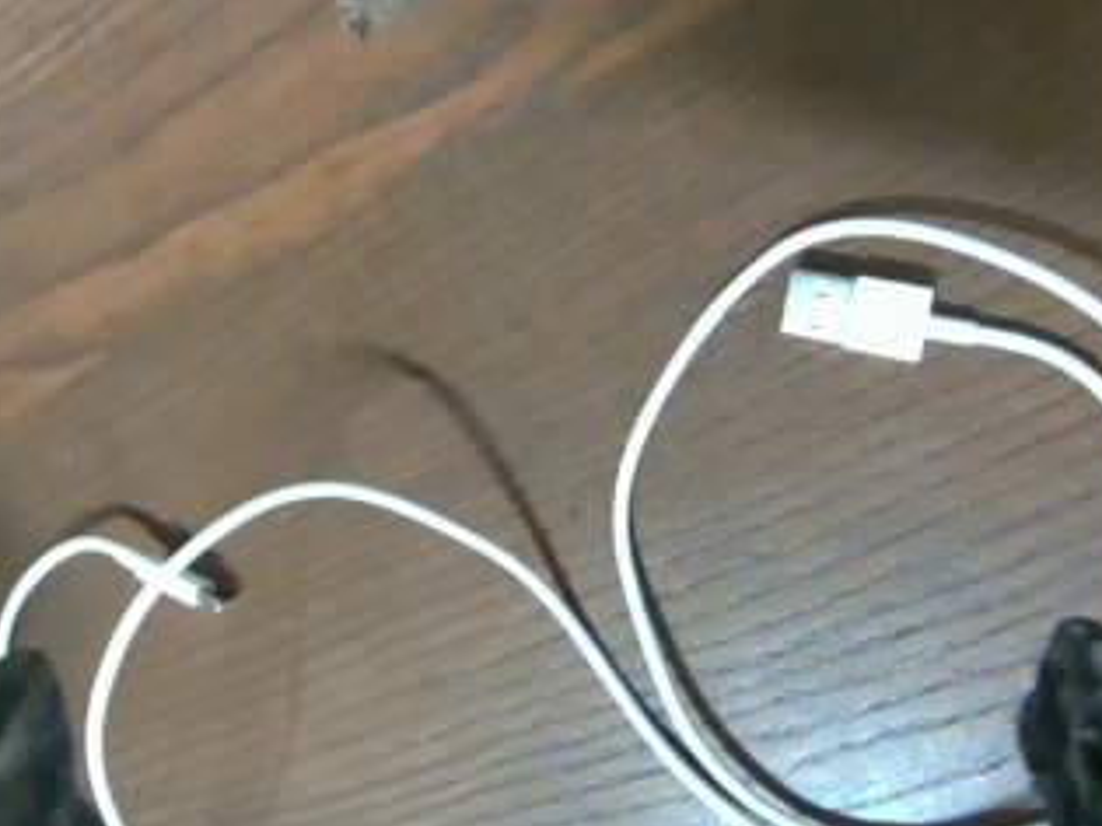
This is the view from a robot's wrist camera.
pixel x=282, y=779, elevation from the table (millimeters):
0
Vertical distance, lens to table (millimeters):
218
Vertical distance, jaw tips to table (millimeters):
132
